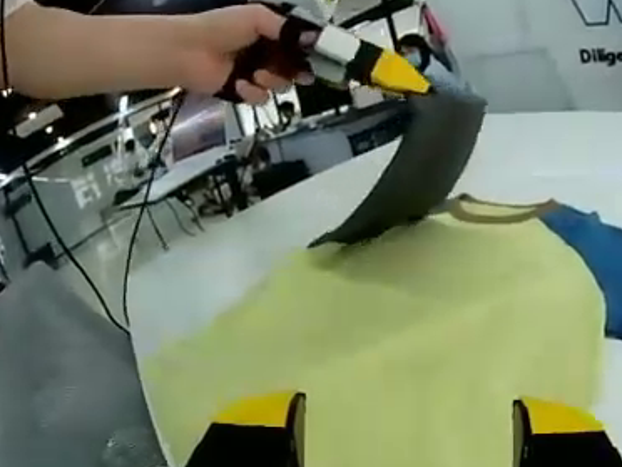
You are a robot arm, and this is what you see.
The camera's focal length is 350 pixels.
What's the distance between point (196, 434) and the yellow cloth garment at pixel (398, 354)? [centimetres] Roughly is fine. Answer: I'd say 17cm.
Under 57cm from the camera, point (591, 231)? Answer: yes
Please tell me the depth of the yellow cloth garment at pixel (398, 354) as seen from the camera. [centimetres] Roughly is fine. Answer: That's 23cm.
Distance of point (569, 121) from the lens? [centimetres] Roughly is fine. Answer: It's about 70cm away.
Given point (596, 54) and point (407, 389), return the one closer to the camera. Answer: Pretty sure it's point (407, 389).
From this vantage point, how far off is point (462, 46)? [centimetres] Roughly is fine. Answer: Looks like 232cm.
